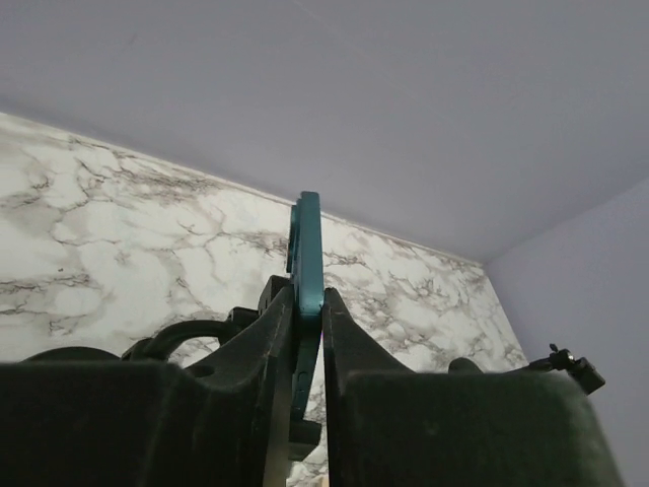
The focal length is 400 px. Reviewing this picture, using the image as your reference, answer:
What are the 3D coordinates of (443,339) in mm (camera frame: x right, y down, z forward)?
(212, 165, 721)

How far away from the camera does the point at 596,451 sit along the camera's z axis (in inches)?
1.21

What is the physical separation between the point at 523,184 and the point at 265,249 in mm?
535

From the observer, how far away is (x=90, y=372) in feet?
0.111

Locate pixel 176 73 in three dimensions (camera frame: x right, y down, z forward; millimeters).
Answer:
(-151, -176, 397)

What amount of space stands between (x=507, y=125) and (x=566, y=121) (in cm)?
11.1

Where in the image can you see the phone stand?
(294, 437)

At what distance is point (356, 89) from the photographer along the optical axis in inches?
18.54

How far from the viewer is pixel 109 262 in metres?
0.369

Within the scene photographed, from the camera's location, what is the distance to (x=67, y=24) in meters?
0.335

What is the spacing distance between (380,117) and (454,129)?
128 mm

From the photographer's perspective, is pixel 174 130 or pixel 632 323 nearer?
pixel 174 130

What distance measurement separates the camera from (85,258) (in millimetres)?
356

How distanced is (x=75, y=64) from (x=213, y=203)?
0.200 metres

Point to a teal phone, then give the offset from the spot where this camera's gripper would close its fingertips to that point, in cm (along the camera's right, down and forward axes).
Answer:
(306, 244), offset (-0.1, -2.0, -1.2)

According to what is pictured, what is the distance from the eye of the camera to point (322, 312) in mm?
120

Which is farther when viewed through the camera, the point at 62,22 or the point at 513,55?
the point at 513,55

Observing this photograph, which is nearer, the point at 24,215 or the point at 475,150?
the point at 24,215

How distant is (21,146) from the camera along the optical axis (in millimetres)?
369
